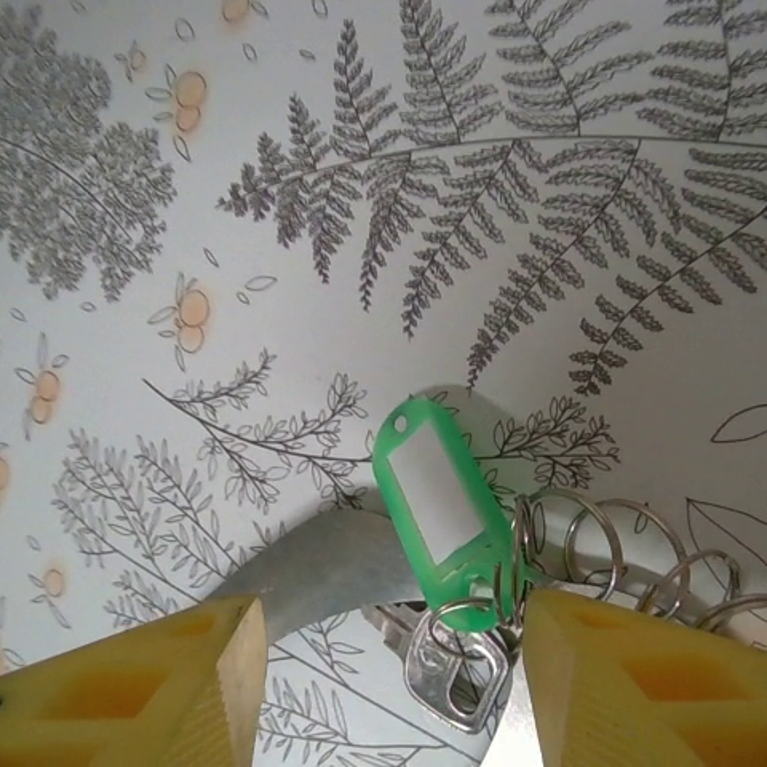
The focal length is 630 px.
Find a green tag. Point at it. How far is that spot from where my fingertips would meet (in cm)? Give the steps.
Where the fingertips would meet: at (394, 620), depth ~ 9.3 cm
Green tag: at (451, 523), depth ~ 11.9 cm
Ahead = object depth - fingertip depth = 11.9 - 9.3 = 2.6 cm
Right of the fingertips ~ 1.1 cm
Down from the fingertips ~ -0.9 cm
Distance = sqrt(ahead**2 + right**2 + down**2) = sqrt(2.6**2 + 1.1**2 + (-0.9)**2) = 3.0 cm
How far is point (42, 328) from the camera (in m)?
0.192
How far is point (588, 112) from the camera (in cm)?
12.1
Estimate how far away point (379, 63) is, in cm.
14.3
